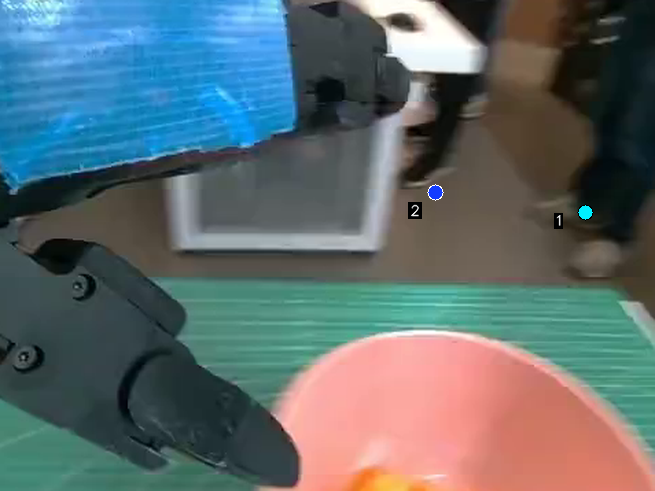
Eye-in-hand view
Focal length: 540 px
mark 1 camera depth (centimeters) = 192
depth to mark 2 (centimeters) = 213
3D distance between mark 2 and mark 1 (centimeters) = 53
